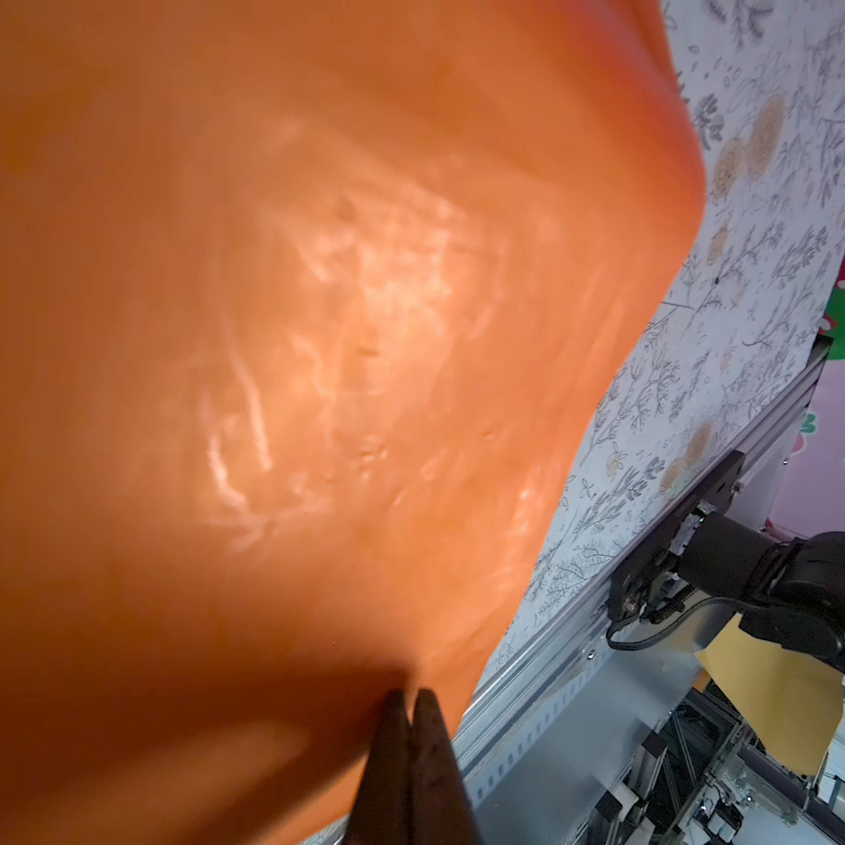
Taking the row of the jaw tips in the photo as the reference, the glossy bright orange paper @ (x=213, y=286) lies above it.
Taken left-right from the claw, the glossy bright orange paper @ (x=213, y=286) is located 0.017 meters left.
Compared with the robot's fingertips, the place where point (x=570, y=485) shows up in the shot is higher.
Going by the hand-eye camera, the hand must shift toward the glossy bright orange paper up.
